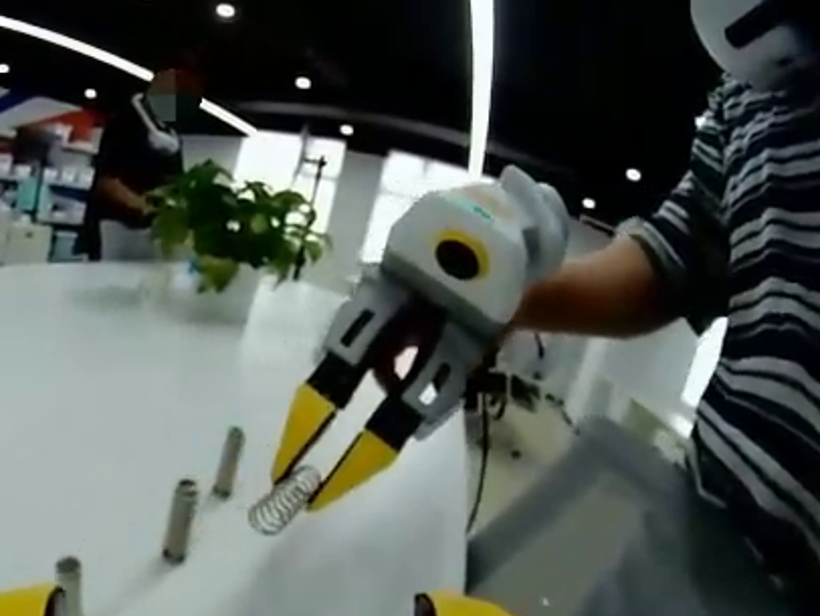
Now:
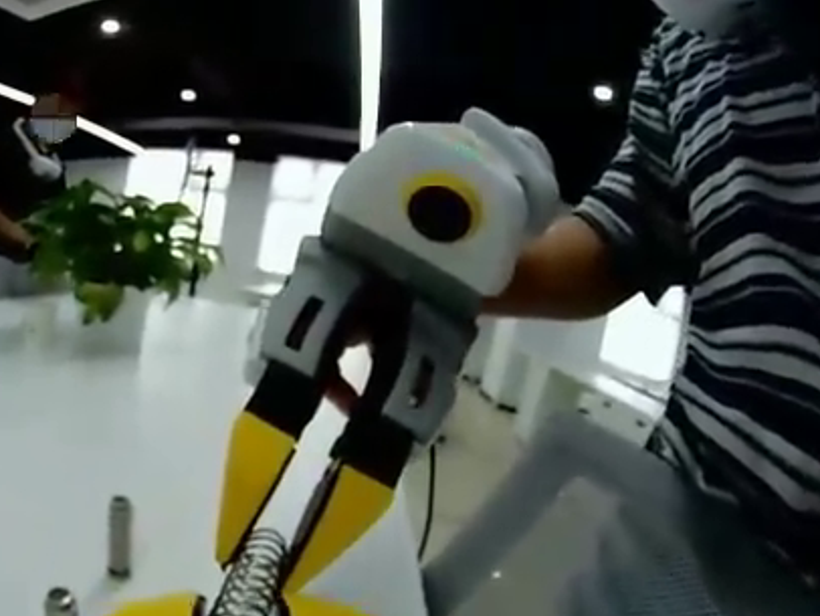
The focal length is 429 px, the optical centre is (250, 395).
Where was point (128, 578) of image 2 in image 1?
[227, 497]
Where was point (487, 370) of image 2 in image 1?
[572, 393]
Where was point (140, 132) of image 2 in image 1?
[254, 114]
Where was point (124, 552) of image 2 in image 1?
[230, 475]
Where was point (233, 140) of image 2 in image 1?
[346, 130]
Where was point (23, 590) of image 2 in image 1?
[139, 493]
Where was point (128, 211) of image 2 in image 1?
[248, 194]
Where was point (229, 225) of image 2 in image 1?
[337, 213]
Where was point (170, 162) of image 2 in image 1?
[283, 146]
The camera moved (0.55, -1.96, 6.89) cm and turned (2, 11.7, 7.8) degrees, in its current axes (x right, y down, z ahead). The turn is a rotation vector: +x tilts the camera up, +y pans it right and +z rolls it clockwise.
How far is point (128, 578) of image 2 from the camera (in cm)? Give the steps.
Same point in image 1: (227, 497)
Lens distortion: too large to triangulate
Depth by eye ~ 24.7 cm
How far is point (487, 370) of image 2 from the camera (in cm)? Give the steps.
Same point in image 1: (572, 393)
Lens distortion: too large to triangulate
Depth by eye ~ 437.4 cm
